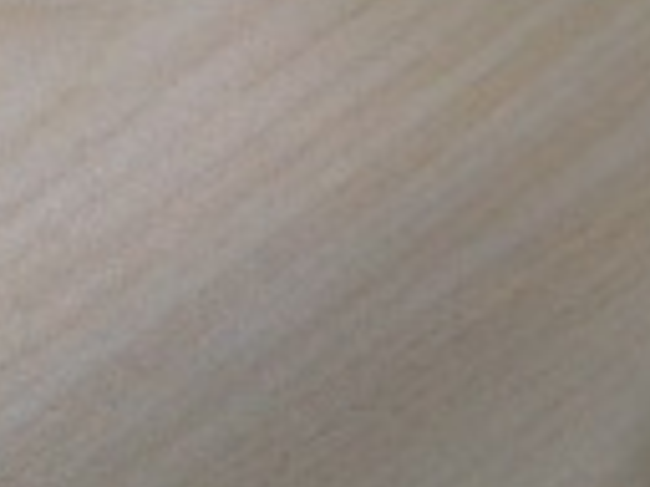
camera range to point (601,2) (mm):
132
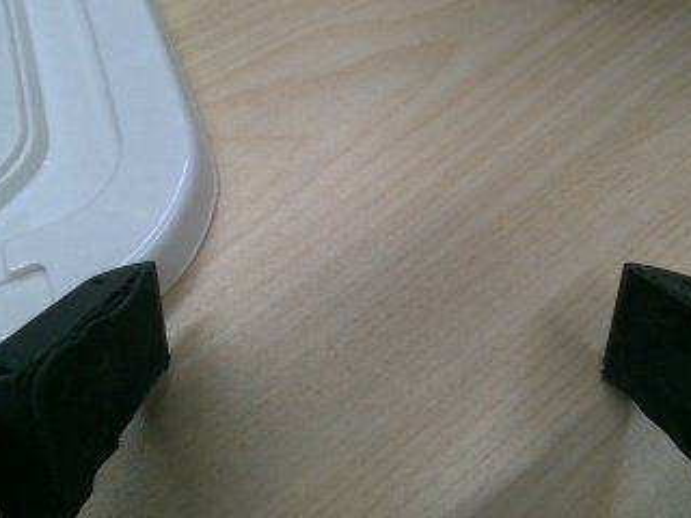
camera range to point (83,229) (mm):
98
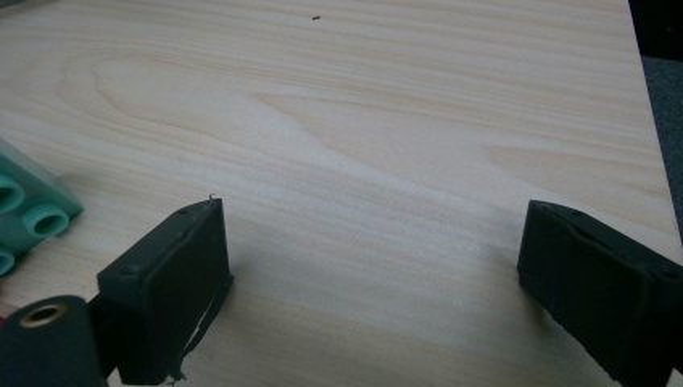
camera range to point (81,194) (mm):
114
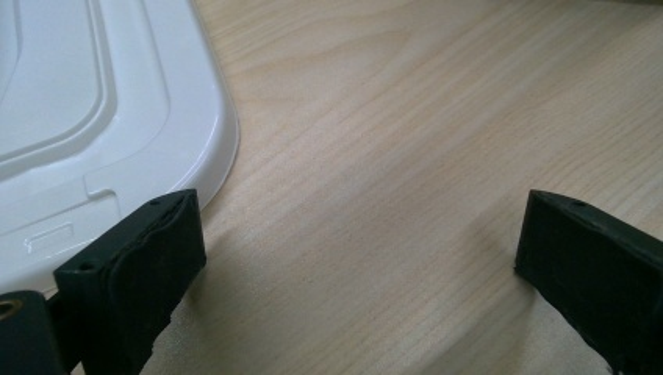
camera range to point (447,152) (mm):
116
